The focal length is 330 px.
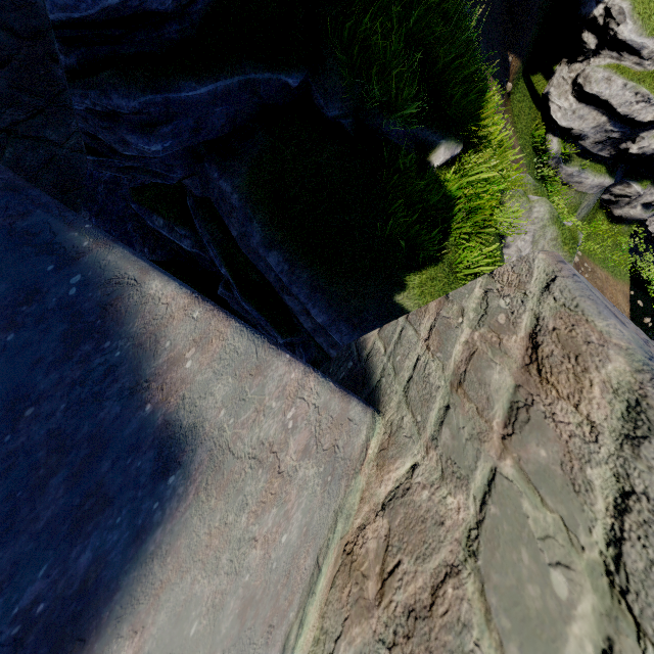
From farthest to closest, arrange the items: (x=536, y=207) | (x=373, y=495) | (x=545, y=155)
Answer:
(x=545, y=155)
(x=536, y=207)
(x=373, y=495)

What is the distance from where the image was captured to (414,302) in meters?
5.31

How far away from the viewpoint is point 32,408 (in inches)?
28.4

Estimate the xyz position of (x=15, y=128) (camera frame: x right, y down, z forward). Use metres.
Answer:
(-1.12, -0.71, 1.17)

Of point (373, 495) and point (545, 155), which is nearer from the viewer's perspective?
point (373, 495)

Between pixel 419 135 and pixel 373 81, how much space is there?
1076mm

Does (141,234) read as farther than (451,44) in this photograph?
Yes

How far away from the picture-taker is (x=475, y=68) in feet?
17.6

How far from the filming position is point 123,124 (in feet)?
14.0

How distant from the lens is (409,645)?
610mm

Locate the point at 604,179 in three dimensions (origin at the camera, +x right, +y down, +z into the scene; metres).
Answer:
(13.34, -7.10, 15.72)

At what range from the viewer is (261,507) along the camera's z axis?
86 centimetres

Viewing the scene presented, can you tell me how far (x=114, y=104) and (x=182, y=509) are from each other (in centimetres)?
513

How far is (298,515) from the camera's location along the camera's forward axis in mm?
896

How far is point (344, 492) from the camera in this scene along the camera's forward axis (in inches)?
38.3

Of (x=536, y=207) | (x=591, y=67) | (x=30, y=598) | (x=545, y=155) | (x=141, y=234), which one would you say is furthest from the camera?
(x=545, y=155)

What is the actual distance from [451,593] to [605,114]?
18.1 m

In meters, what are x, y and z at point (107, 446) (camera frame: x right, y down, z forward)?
(-0.51, 0.28, 0.76)

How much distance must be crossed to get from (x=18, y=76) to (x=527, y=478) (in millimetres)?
1834

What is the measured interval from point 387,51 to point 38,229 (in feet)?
18.8

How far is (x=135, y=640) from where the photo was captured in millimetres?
683

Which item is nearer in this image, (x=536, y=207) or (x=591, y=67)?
(x=536, y=207)

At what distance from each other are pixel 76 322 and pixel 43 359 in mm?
106
